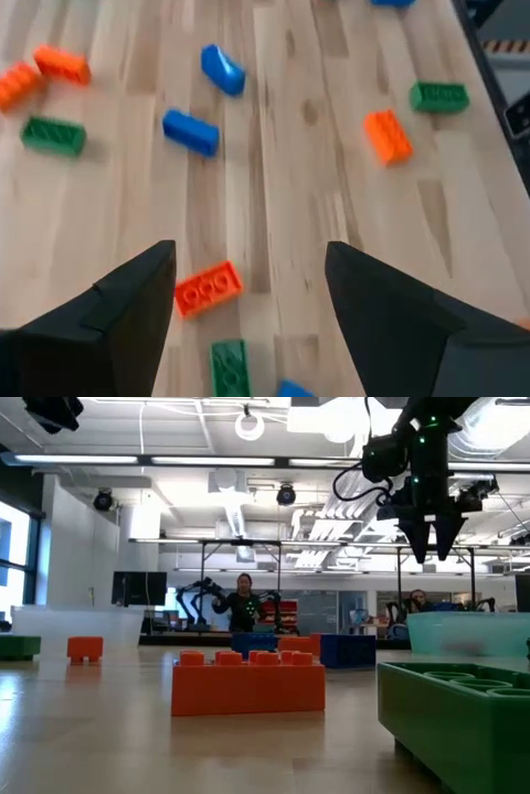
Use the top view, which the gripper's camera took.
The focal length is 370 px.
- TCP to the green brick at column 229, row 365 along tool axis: 15.6 cm.
